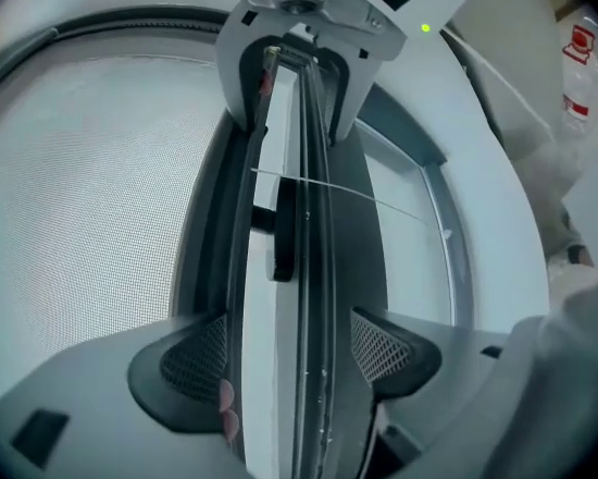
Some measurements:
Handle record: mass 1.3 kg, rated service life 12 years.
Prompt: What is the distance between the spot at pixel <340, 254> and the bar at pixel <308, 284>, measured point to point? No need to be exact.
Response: About 40 mm, straight-line.

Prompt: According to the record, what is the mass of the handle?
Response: The handle's mass is 1.3 kg.

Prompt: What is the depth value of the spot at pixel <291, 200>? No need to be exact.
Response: Approximately 169 mm.

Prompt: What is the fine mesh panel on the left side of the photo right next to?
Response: A dark frame

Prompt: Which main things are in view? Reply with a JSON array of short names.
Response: ["mesh panel", "dark frame", "black handle", "gripper fingers", "clear plastic bottle"]

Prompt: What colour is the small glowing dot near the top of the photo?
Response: The small glowing dot is yellow-green.

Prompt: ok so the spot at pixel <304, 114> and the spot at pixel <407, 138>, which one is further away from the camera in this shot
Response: The spot at pixel <407, 138>.

